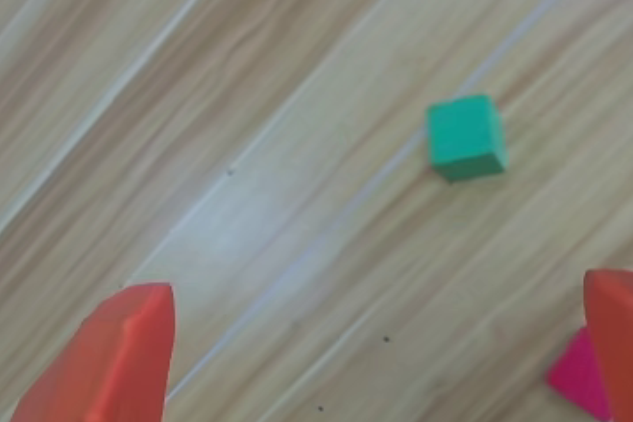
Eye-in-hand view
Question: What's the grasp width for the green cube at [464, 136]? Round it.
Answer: Approximately 2 inches.

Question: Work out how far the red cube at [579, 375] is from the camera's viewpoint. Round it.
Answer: Approximately 15 inches.

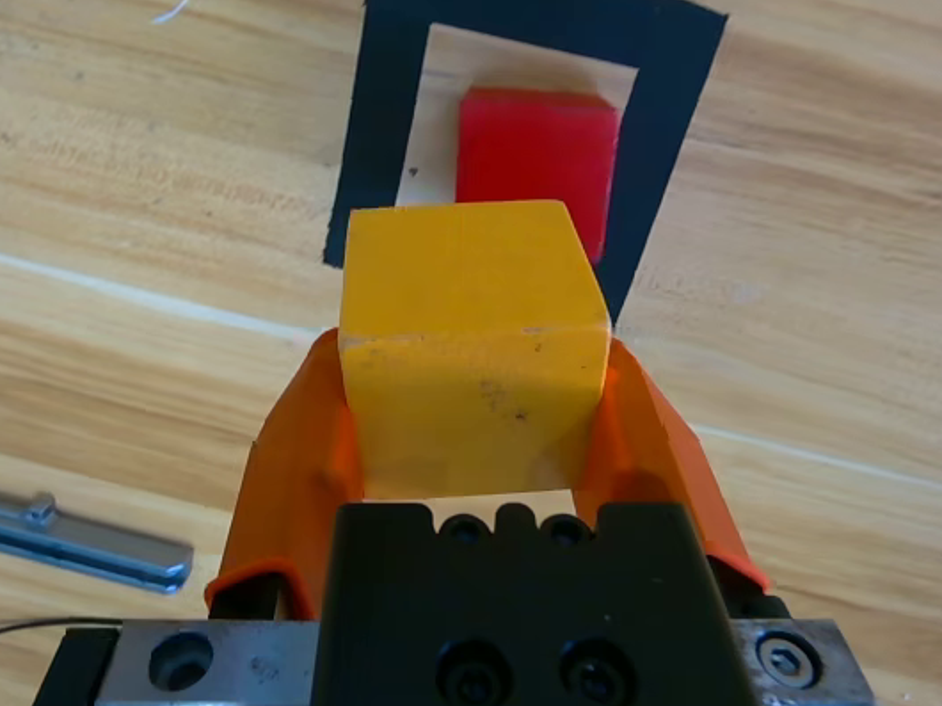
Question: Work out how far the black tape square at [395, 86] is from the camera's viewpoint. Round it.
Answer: Approximately 8 inches.

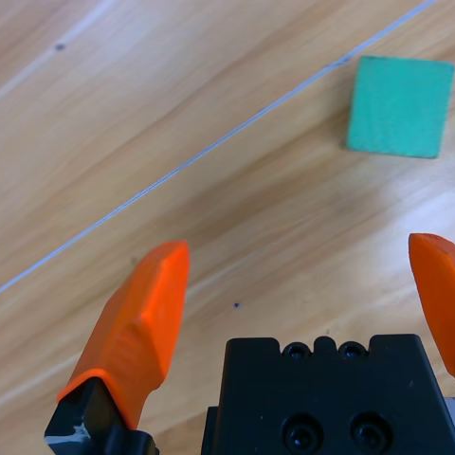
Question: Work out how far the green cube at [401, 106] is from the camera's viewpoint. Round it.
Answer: Approximately 6 inches.

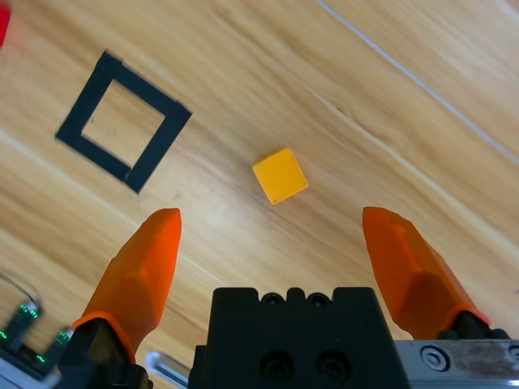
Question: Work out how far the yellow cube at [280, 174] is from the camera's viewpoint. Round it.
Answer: Approximately 11 inches.

